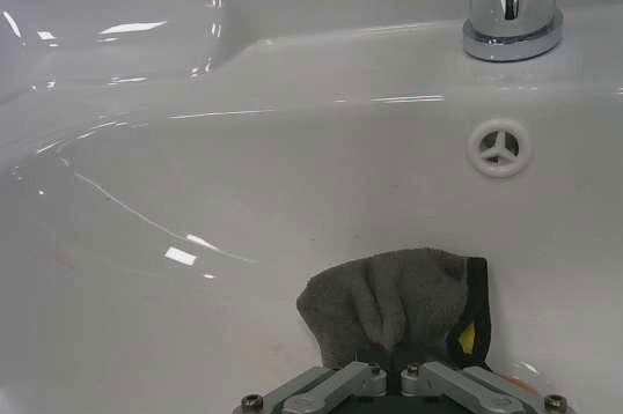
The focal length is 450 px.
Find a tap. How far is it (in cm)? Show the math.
Position in the image: (515, 21)
Edge pixels: (470, 16), (562, 16)
Size in pixels = 562 - 470 = 92 px
True size ≈ 4.3 cm
Distance = focal length × true size / size in pixels = 450 × 4.3 / 92 = 21.0 cm
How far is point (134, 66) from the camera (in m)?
0.311
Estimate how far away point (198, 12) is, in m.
0.283
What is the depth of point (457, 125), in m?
0.215
